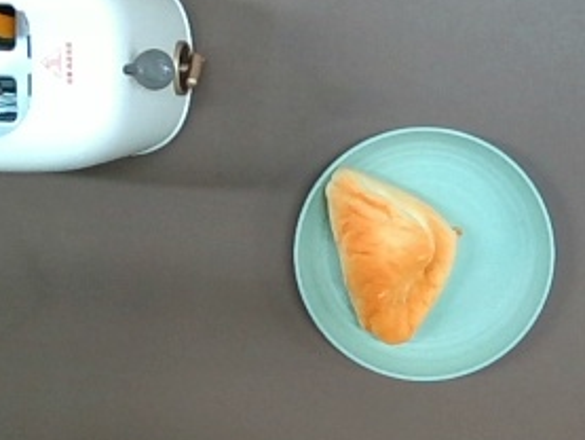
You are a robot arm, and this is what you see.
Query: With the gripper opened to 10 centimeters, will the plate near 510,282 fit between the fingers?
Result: No.
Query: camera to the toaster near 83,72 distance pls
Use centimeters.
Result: That's 46.9 centimeters.
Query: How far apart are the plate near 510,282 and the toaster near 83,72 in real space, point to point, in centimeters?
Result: I'd say 34.7 centimeters.
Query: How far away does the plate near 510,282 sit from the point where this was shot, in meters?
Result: That's 0.640 meters.
